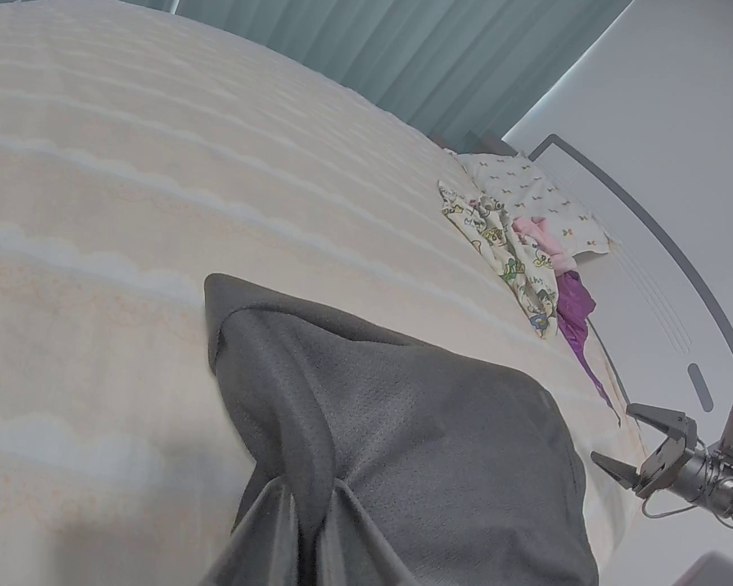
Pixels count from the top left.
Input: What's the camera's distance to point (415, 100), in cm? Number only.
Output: 143.4
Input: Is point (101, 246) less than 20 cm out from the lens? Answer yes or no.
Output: Yes.
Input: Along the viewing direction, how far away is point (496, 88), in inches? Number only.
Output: 56.4
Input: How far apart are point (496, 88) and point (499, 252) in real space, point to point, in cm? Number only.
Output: 150.7
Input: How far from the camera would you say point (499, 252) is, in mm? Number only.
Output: 494
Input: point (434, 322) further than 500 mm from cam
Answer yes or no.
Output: No.
